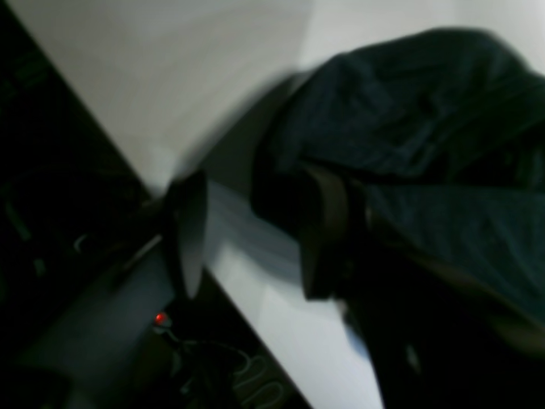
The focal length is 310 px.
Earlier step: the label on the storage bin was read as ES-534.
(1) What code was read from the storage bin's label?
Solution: ES-534
(2) How far back from the lens is the heaped fabric at x=427, y=124? Measure in inches.
Solution: 6.1
(3) Please report the distance between the lens and the spot at x=495, y=26. Measure in inches.
Solution: 8.4
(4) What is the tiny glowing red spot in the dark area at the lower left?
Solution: A small red light
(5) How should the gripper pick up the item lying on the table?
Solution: Pinch a raised fold gently and lift slowly so it doesn't snag.
(6) How far does the camera sit from the spot at x=254, y=79? Measure in inches.
Solution: 5.6
(7) Depth reading at the spot at x=264, y=245? Measure in inches.
Solution: 5.6
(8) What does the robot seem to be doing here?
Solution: Handling or folding cloth
